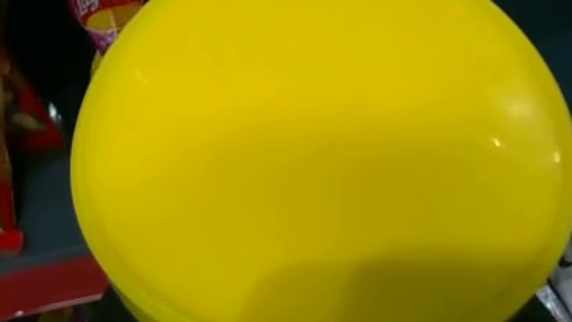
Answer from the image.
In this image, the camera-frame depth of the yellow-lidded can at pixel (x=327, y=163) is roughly 66 mm.
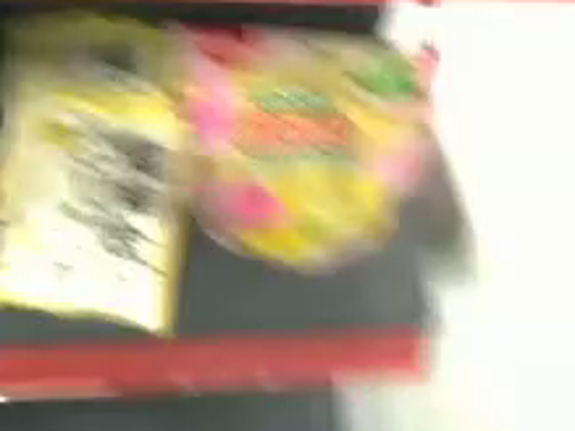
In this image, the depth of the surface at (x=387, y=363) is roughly 683 mm.
